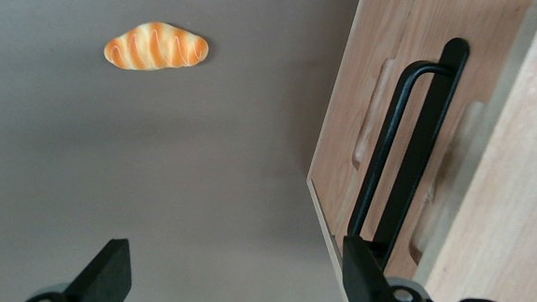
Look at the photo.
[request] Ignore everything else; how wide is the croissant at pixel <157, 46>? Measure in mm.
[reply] 61 millimetres
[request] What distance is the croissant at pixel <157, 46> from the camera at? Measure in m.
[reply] 0.470 metres
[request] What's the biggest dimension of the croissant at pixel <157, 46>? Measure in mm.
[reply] 136 millimetres
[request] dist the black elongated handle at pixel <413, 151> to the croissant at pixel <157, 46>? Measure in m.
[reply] 0.334 metres
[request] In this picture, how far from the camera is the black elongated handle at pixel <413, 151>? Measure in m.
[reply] 0.294 metres
